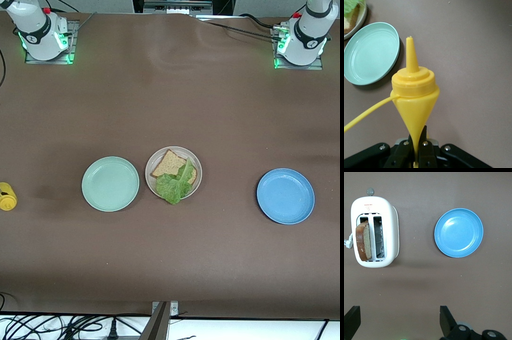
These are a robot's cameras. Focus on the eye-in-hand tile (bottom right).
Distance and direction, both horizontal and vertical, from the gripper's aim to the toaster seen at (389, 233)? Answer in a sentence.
In the wrist camera view, aligning the jaws with the toaster seen at (389, 233) takes a move of 5.1 cm left and 11.3 cm up.
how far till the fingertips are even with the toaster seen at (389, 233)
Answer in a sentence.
Along the tool axis, the toaster seen at (389, 233) sits beyond the tool tip by 26.6 cm.
